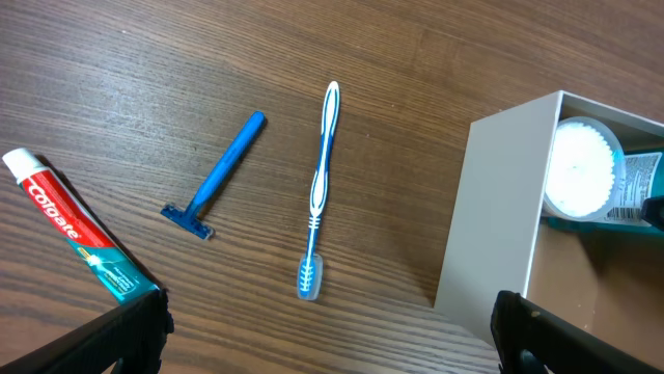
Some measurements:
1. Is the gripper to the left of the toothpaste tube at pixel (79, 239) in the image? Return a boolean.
false
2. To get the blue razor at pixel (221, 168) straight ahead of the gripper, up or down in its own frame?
down
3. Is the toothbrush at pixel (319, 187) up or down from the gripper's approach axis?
down
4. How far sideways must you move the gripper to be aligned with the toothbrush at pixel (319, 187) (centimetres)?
1.1 centimetres to the left
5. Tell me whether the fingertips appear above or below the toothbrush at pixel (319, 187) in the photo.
below
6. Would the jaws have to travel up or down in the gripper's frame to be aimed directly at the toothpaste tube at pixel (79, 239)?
down
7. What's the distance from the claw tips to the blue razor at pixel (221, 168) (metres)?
0.198 metres
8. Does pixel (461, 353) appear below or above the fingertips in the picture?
below
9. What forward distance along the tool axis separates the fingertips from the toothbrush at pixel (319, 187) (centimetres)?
18.7 centimetres
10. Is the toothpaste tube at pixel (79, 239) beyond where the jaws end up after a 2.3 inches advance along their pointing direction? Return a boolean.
true
